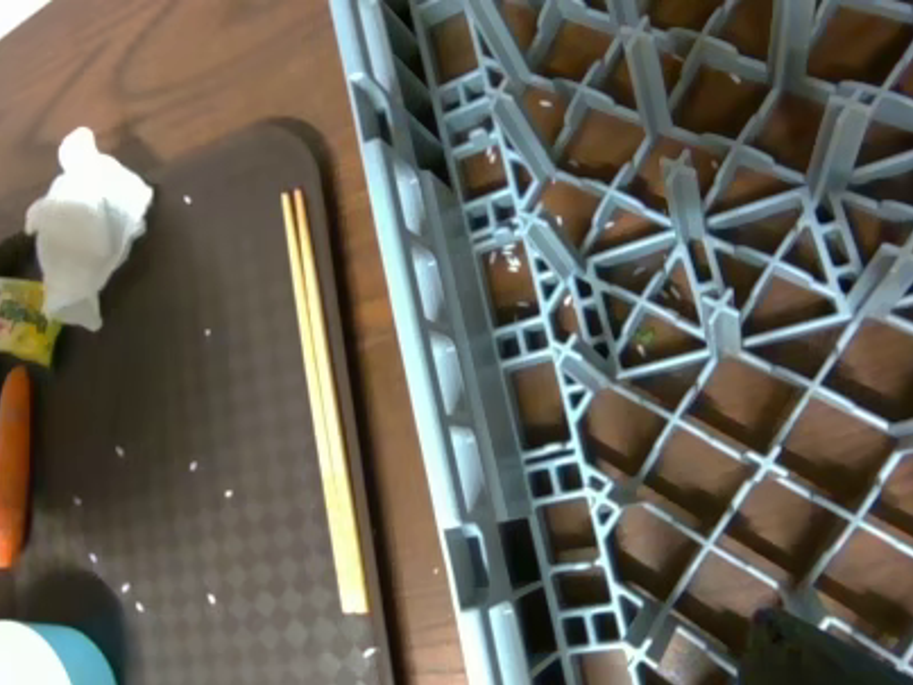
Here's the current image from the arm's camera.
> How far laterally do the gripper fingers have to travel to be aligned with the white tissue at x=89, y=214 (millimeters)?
That's 182mm left.
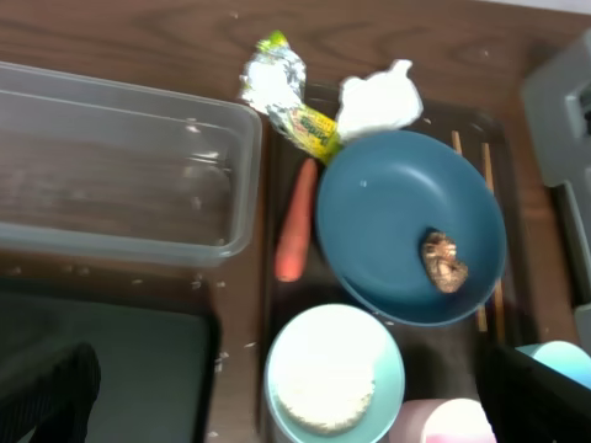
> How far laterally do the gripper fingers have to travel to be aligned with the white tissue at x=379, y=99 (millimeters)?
That's 102mm right.
